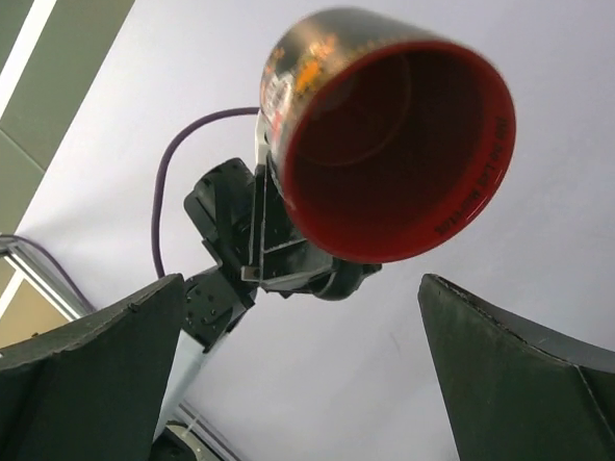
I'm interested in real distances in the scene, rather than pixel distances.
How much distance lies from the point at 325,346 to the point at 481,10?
0.568 meters

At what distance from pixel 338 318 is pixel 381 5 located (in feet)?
1.613

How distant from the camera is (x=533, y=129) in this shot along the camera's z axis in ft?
1.871

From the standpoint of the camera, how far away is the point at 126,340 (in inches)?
3.91

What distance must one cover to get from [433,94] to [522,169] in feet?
1.447

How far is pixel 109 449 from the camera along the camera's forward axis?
0.298 ft

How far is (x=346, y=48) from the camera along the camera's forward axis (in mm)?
157

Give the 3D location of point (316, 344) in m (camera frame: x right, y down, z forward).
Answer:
(0.015, 0.201, 0.708)

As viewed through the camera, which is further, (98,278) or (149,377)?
(98,278)

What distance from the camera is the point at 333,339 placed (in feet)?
2.295

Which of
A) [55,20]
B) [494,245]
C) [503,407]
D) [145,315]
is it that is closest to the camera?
[503,407]

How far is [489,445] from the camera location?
9.3 cm

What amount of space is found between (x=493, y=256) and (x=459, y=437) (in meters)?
0.558

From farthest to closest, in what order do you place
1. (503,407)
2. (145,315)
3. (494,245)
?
(494,245), (145,315), (503,407)

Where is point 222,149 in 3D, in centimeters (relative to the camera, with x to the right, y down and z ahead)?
(-14.0, -13.2, 65.5)

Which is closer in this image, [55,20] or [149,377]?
[149,377]

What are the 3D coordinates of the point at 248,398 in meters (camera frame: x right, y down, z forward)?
(-0.114, 0.319, 0.761)

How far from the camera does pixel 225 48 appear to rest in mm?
631

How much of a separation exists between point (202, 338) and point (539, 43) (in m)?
0.575

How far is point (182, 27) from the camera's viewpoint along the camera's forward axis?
2.098ft

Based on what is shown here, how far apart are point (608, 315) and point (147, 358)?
692 millimetres

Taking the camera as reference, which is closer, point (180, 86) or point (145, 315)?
point (145, 315)

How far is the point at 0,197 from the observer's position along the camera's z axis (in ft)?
5.883
